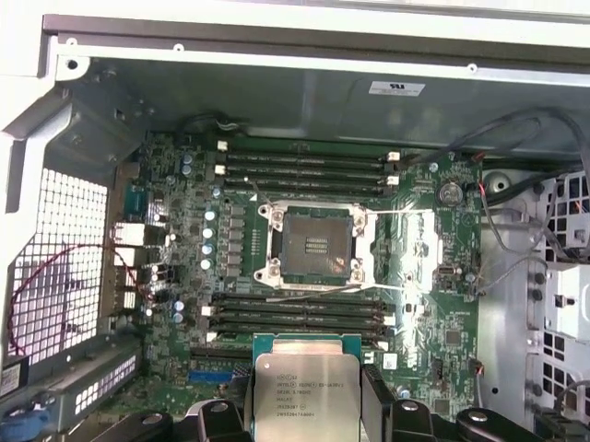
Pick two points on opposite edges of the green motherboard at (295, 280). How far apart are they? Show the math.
Real size ≈ 25.7 cm
Edges: (173, 276), (475, 286)
Size in the image = √((475 - 173)² + (286 - 276)²) = 302 px
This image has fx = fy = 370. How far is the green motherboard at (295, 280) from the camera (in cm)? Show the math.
Depth = focal length · real size / size in the image = 370 · 25.7 / 302 = 31.5 cm
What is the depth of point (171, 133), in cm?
31.8
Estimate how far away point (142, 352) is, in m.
0.307
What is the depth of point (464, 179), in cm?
32.0
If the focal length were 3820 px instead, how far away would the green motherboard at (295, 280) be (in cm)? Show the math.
Depth = focal length · real size / size in the image = 3820 · 25.7 / 302 = 325.1 cm
